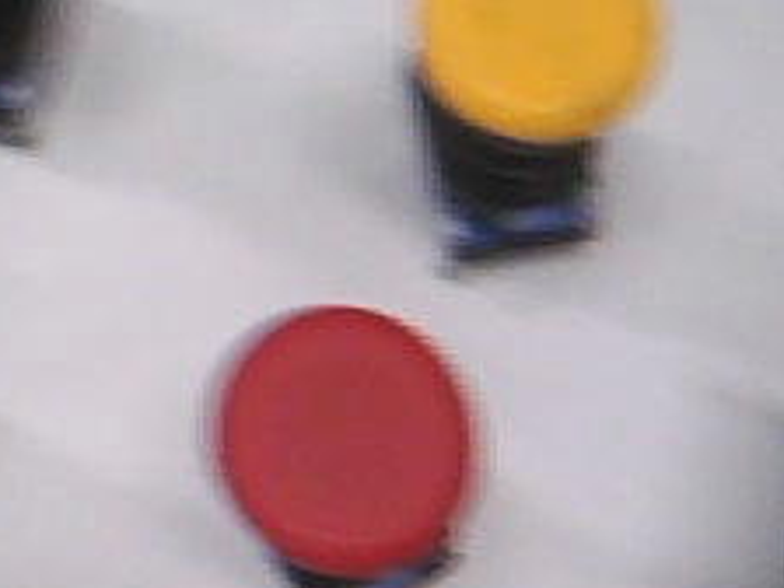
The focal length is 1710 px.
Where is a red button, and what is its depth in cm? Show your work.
Location: (348, 439)
Opposite edges: (344, 309), (344, 575)
Size in pixels = 575 - 309 = 266 px
Real size ≈ 3.7 cm
Depth = focal length · real size / size in pixels = 1710 · 3.7 / 266 = 23.8 cm
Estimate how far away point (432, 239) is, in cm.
32.7
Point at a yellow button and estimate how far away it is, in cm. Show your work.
Location: (544, 19)
Opposite edges: (421, 24), (663, 24)
Size in pixels = 663 - 421 = 242 px
Real size ≈ 3.7 cm
Depth = focal length · real size / size in pixels = 1710 · 3.7 / 242 = 26.1 cm
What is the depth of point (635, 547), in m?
0.310
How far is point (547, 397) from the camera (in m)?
0.318
